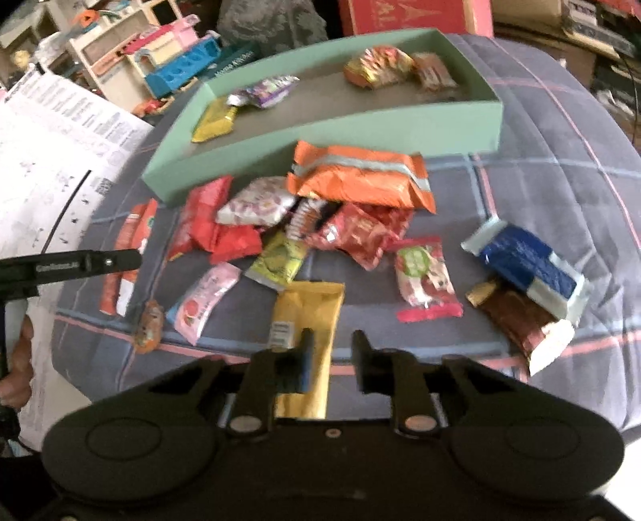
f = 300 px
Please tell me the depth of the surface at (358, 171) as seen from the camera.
Roughly 213 mm.
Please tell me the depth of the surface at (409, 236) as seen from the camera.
Roughly 221 mm.
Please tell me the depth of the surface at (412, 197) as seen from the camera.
Roughly 222 mm.
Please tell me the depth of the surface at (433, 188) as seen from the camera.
Roughly 239 mm.
